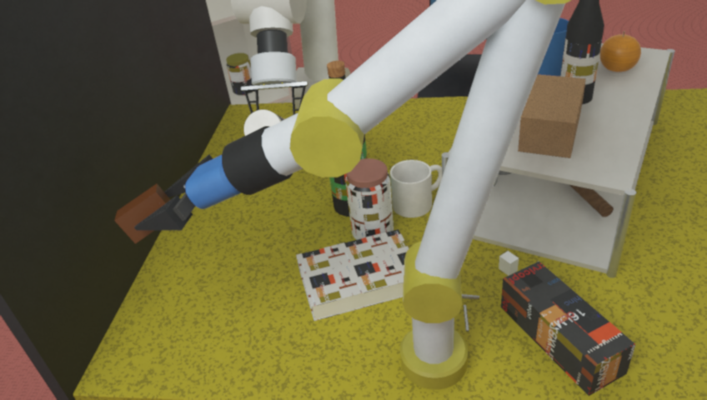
Prompt: Hey, which is nearer the camera, the block at (508, 263) or the box at (567, 327)?
(1) the block (2) the box
Response: (2)

Prompt: The spot at (371, 141) closer than 80cm to the lens?
(1) Yes (2) No
Response: (2)

Prompt: camera to the jar at (369, 198) distance pls
(1) 48.8cm (2) 103.0cm (3) 217.5cm
Response: (2)

Prompt: Could you estimate how far the spot at (549, 137) is from the camera?
(1) 49.5cm (2) 95.5cm
Response: (2)

Prompt: does the spot at (612, 208) exceed 50cm in distance from the camera
(1) Yes (2) No
Response: (1)

Prompt: Please report the distance between the lens and the spot at (139, 282).
(1) 59.0cm (2) 107.8cm
Response: (2)

Prompt: How far away from the viewer does the spot at (125, 17) sit?
(1) 106.2cm (2) 453.3cm (3) 219.5cm (4) 936.3cm
Response: (1)

Prompt: How far would I have to move to get from the jar at (369, 198) to the block at (508, 263) in a straight line?
(1) 103.7cm (2) 25.4cm (3) 51.3cm (4) 12.6cm
Response: (2)

